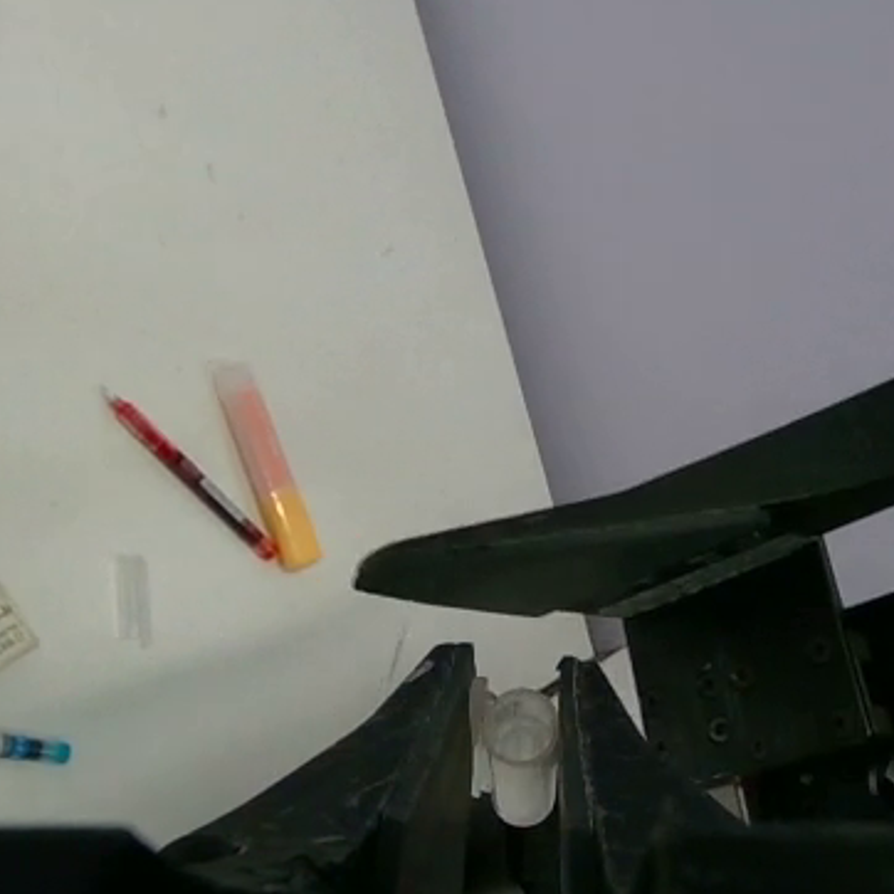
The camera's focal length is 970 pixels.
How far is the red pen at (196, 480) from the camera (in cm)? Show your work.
True size ≈ 12.0 cm
Edge pixels: (103, 390), (275, 557)
Size in the image = √((275 − 103)² + (557 − 390)²) = 240 px
Distance from the camera = focal length × true size ÷ size in the image = 970 × 12.0 ÷ 240 = 48.5 cm
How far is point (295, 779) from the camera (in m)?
0.094
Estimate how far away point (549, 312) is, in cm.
81.1
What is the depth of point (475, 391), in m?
0.733
